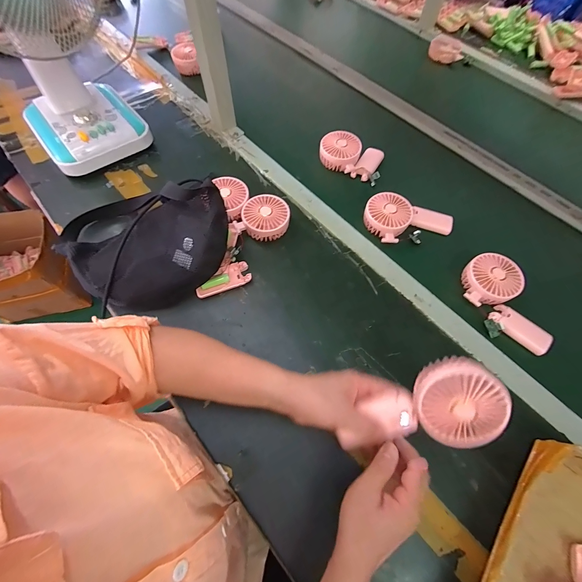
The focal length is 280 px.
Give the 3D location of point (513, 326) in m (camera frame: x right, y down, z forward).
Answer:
(0.366, 0.059, 0.459)

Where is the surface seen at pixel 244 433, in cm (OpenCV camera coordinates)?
(-6.6, 20.3, 39.8)

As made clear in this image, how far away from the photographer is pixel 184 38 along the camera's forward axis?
757mm

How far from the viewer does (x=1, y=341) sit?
20.6 cm

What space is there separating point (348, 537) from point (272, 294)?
13.17 inches

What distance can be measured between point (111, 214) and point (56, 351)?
39.0 centimetres

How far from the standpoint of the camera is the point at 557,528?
34.3 cm

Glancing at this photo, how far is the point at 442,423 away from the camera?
0.299m

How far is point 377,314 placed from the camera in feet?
1.571

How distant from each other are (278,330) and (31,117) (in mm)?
704

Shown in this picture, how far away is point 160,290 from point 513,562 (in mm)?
604

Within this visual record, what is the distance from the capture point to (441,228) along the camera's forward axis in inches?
21.47

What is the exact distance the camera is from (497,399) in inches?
11.13

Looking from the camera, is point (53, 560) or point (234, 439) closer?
point (53, 560)

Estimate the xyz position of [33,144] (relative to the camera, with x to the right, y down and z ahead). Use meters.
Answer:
(-0.575, -0.326, 0.621)

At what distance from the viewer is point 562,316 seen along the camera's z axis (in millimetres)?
480

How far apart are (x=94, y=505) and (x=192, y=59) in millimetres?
928

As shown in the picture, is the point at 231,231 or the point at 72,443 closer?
the point at 72,443

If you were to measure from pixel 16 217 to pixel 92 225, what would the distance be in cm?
85.0

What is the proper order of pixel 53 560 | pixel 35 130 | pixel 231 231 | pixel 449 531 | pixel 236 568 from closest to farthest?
pixel 53 560
pixel 236 568
pixel 449 531
pixel 231 231
pixel 35 130

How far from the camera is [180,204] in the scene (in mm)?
437

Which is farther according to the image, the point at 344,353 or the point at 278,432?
the point at 344,353

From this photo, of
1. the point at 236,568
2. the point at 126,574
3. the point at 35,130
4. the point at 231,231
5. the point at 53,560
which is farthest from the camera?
the point at 35,130
